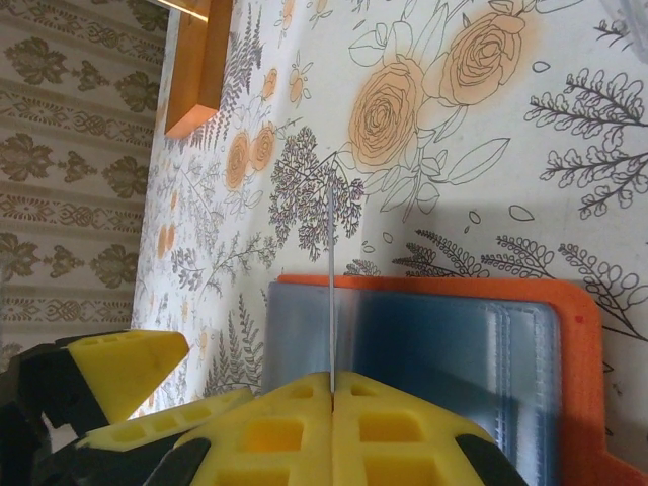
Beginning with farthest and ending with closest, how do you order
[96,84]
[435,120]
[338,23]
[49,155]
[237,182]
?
[96,84]
[49,155]
[237,182]
[338,23]
[435,120]

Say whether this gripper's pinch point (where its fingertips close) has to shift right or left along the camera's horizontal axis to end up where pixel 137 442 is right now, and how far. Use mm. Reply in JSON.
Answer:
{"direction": "left", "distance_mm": 63}

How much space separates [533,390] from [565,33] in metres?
0.08

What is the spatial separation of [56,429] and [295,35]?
0.25 metres

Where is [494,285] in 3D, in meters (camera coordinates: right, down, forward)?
(0.040, 0.010, 0.095)

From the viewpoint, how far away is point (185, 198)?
37.2 centimetres

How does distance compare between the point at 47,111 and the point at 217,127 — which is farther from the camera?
the point at 47,111

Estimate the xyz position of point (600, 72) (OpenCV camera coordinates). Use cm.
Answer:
(6.0, -3.7, 8.6)

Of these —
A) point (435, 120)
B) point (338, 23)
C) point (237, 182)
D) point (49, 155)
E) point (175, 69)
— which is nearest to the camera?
point (435, 120)

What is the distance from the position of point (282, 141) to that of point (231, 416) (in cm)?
16.8

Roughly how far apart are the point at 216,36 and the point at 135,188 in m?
0.39

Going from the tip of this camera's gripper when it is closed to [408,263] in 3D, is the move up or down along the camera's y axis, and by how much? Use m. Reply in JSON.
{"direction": "up", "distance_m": 0.029}

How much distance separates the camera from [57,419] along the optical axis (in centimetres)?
20.9

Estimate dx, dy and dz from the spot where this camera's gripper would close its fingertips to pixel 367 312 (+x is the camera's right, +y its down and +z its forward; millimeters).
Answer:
(12, -13, 33)

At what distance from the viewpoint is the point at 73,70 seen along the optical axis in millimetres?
586

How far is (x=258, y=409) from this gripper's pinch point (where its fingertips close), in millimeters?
25

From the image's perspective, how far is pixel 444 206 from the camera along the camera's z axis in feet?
0.39

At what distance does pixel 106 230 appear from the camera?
605 mm

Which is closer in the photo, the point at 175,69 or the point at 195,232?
the point at 195,232

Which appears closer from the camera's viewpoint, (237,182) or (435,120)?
(435,120)

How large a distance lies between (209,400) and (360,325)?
7.4 cm

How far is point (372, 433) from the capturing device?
0.237 ft

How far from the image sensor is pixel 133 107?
2.076 ft

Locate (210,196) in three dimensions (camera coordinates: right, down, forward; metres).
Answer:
(-0.092, -0.036, 0.312)

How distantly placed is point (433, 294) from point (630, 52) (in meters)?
0.07

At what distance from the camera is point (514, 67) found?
0.10 metres

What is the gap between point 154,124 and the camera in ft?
2.13
